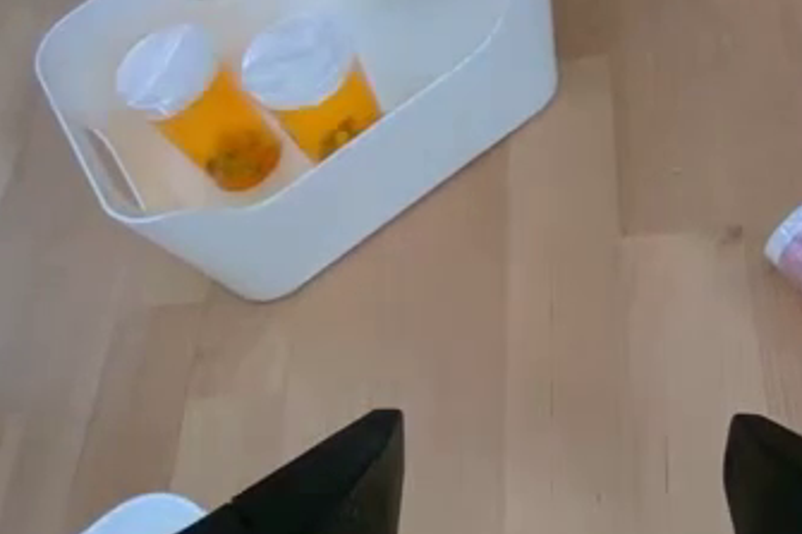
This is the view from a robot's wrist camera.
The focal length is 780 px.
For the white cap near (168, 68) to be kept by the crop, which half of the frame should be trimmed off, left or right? Right
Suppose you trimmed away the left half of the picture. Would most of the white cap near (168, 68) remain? No
